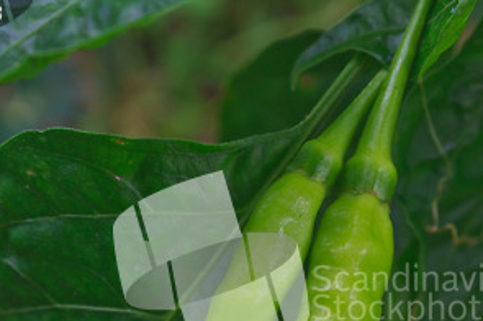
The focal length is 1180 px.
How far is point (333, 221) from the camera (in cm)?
17.9
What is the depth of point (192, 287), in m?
0.196
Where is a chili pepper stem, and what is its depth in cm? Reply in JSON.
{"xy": [338, 136], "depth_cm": 18.6}
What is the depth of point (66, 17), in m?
0.169
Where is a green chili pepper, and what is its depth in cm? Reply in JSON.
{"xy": [290, 221], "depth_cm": 17.8}
